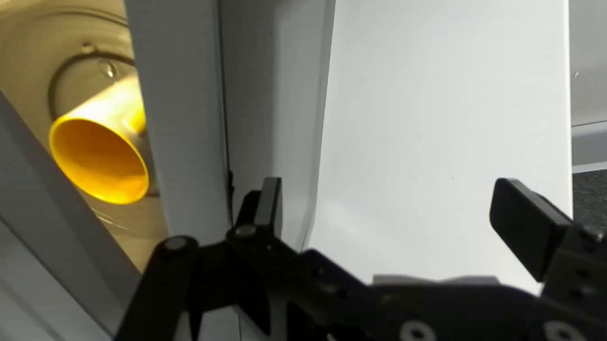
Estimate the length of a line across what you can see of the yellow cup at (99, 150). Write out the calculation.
True size ~ 8.7 cm
Edges: (91, 96), (107, 202)
Apparent size = sqrt((107 - 91)**2 + (202 - 96)**2) = 107 px
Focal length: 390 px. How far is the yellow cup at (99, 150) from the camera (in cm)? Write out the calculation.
Depth = focal length * true size / apparent size = 390 * 8.7 / 107 = 31.7 cm
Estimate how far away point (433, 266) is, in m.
0.49
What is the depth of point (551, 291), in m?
0.09
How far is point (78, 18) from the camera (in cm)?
34.0
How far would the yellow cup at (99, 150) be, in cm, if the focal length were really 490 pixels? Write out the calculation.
Depth = focal length * true size / apparent size = 490 * 8.7 / 107 = 39.8 cm
